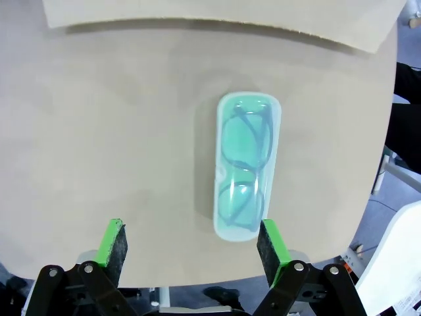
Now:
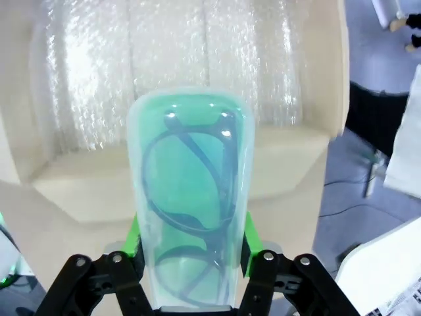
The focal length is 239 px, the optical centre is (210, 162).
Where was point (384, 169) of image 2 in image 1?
[395, 163]
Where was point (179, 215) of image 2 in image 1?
moved
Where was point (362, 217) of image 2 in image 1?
[367, 214]
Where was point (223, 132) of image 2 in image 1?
moved
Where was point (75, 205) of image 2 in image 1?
out of view
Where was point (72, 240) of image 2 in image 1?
[24, 84]
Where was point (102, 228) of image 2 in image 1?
[80, 54]
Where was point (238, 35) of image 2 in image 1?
out of view
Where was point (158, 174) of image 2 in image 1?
moved
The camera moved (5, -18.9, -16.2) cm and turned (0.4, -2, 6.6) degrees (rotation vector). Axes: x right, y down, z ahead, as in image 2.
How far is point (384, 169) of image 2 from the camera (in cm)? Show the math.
Match in image 1: (395, 163)
Lens distortion: too large to triangulate
Depth by eye ≈ 145.5 cm
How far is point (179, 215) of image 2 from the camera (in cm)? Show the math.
Match in image 1: it moved, so can't triangulate
Depth by eye ≈ 11.4 cm
